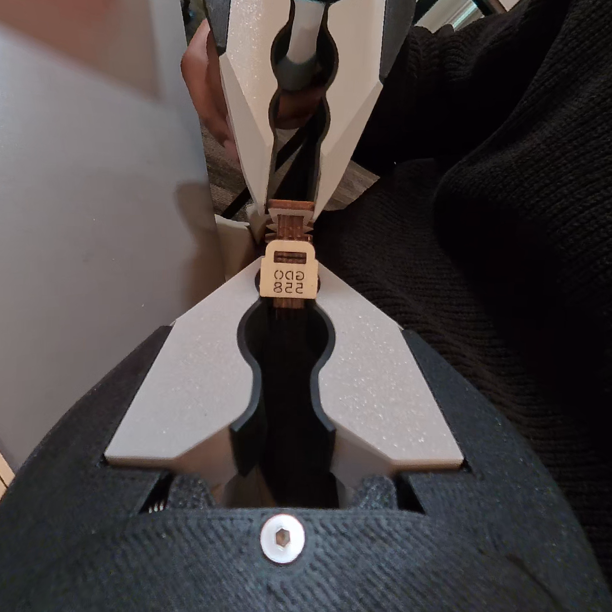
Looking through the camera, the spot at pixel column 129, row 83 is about 20.5 centimetres away.
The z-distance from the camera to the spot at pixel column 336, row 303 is 10.5 centimetres.
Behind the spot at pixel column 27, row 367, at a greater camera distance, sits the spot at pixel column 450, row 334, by 9.7 centimetres.
